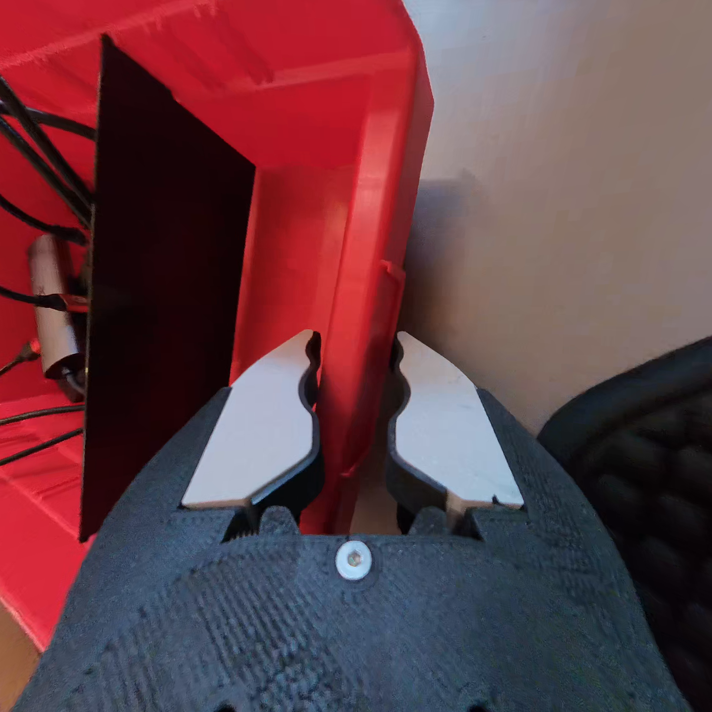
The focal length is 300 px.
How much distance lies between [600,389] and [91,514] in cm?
22.0

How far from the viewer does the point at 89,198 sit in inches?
4.93

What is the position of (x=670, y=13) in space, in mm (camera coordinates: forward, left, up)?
(102, -107, 117)

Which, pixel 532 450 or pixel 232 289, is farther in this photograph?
pixel 232 289

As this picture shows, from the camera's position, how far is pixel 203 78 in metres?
0.109

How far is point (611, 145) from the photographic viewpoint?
111 millimetres

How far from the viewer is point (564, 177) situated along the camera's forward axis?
11.7cm

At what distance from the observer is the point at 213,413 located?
0.274 feet

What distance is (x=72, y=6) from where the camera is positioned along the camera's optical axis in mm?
94

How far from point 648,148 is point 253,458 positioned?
0.545 feet

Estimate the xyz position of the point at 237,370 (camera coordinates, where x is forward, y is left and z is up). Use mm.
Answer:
(188, 74, -9)

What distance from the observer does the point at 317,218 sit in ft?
0.504

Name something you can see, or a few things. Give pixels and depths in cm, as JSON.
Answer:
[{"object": "silver hub", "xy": [57, 334], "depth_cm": 18.7}, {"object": "red plastic bin", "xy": [308, 115], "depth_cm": 11.7}, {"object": "black divider panel", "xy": [165, 289], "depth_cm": 13.9}]

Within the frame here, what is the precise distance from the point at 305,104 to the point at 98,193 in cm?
8.1

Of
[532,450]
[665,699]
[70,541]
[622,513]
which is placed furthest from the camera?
[70,541]

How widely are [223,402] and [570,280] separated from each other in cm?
13.6

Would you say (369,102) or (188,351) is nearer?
(369,102)

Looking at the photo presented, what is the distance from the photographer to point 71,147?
0.592ft
